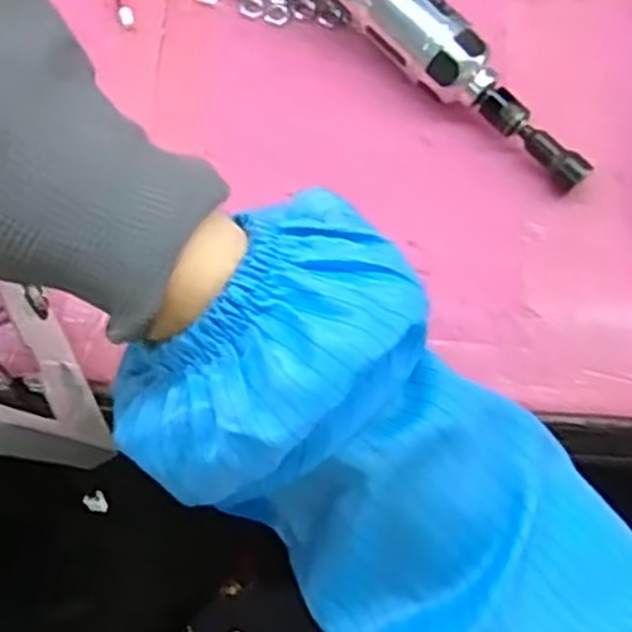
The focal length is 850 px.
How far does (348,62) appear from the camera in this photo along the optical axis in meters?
0.457

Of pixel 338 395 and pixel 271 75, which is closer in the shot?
pixel 338 395

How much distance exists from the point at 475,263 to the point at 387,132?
0.276ft

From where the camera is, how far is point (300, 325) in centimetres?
21.7

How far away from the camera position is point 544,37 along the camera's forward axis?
47.3 cm

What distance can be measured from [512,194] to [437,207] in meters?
0.041

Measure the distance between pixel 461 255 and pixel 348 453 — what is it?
0.683 feet

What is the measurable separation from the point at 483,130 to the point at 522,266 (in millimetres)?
79

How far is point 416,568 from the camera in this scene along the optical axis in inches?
9.86

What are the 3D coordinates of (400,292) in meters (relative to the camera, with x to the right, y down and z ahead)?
(0.023, -0.007, 0.239)

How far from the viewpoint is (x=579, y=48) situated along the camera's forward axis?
1.546 ft

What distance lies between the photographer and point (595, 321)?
416 millimetres

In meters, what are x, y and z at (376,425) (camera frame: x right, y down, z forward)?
(0.016, 0.030, 0.236)

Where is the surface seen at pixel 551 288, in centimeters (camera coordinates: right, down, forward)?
(11.4, -1.4, 41.9)

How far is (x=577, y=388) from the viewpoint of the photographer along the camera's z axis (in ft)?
1.333

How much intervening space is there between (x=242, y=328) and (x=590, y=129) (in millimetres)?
300

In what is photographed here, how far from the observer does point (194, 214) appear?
214 millimetres

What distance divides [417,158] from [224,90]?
0.353ft

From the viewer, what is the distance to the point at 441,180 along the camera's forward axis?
436mm
